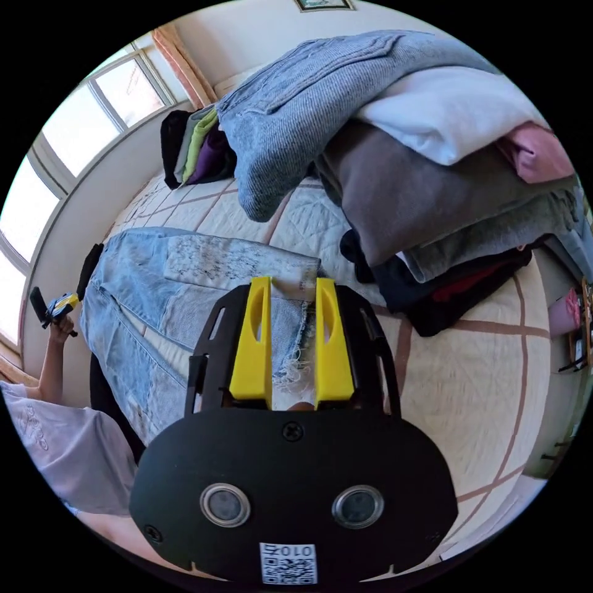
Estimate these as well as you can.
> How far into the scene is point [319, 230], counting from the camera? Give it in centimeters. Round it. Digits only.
21
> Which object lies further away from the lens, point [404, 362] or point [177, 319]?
point [177, 319]
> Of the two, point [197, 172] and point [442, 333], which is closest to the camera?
point [442, 333]
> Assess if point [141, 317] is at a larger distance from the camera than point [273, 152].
yes
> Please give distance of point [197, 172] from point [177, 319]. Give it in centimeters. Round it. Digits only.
42
